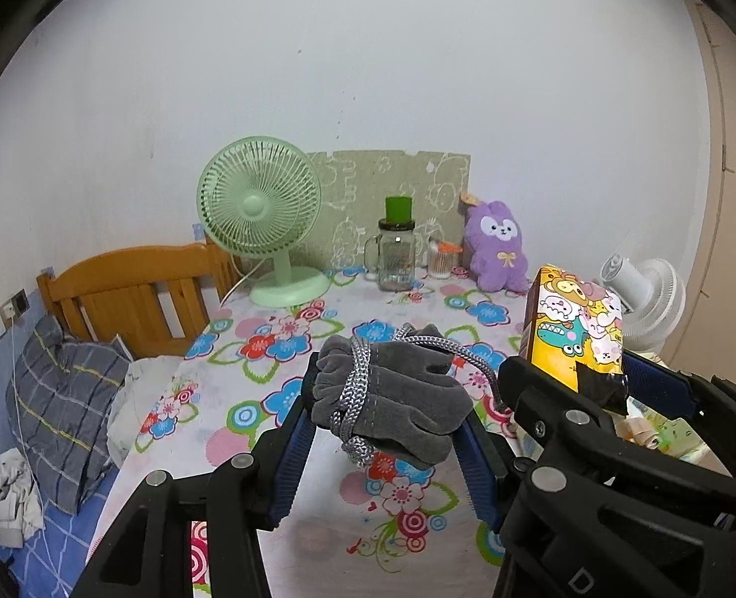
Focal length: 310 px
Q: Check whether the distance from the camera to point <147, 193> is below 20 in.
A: No
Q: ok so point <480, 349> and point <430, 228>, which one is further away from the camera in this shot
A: Point <430, 228>
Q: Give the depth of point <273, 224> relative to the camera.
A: 18.5 in
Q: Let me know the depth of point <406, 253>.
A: 23.1 in
